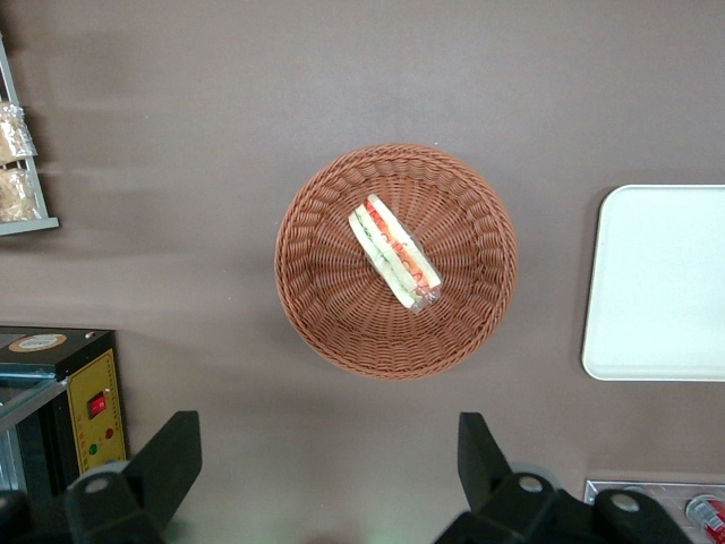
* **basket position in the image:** (x=312, y=329)
